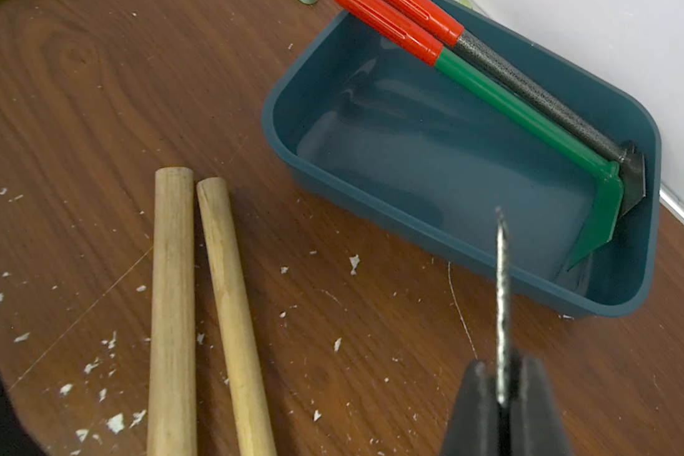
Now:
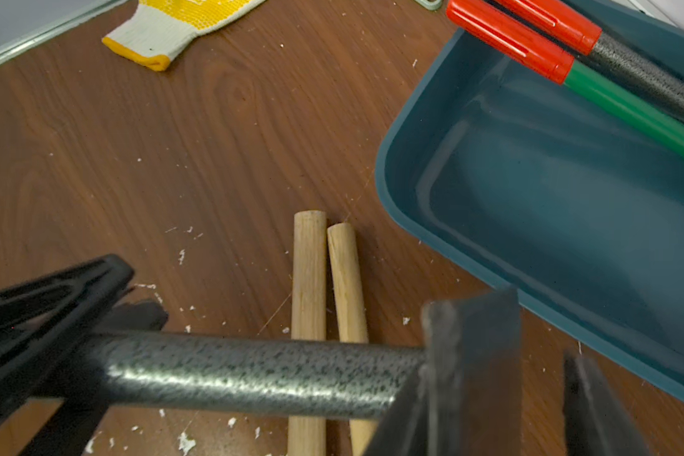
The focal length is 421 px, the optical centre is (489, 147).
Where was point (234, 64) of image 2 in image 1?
[69, 25]
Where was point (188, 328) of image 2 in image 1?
[0, 296]
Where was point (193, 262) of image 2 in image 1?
[8, 225]
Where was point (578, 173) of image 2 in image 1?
[444, 145]
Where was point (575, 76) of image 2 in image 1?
[443, 58]
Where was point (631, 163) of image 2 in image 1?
[486, 138]
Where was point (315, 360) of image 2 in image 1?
moved
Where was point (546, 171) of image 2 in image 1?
[417, 142]
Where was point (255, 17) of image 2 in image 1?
out of view
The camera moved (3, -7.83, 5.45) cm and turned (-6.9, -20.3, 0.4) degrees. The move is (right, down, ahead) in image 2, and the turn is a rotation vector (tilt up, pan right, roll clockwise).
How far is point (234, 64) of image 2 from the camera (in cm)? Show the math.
Match in image 1: (69, 25)
Lens distortion: small, but non-square pixels can throw off triangulation
Depth ≈ 44.6 cm
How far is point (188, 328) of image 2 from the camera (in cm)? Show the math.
Match in image 1: (0, 296)
Lens distortion: small, but non-square pixels can throw off triangulation
Depth ≈ 33.0 cm
